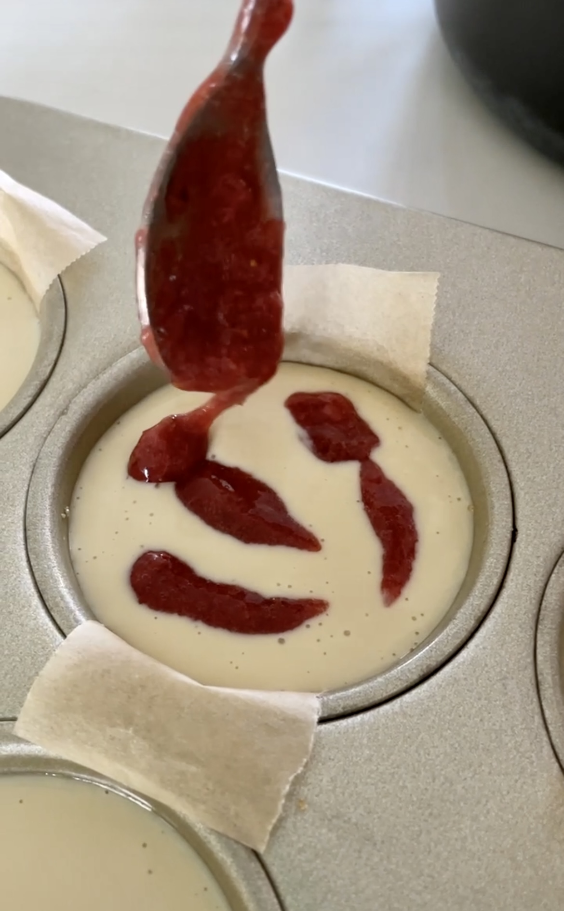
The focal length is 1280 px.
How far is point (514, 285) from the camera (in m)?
0.211
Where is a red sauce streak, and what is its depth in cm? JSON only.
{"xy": [376, 489], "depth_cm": 19.9}
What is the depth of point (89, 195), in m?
0.224
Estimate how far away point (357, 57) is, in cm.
25.6
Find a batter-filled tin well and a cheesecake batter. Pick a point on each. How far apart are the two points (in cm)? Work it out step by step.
Batter-filled tin well: pixel (227, 562), depth ≈ 19.4 cm
Cheesecake batter: pixel (277, 568), depth ≈ 19.3 cm
Gap in the image plane ≈ 0.8 cm
Depth gap = 19.4 - 19.3 = 0.1 cm
Straight-line distance = √(gap in the image plane² + depth gap²) = √(0.8² + 0.1²) = 0.8 cm
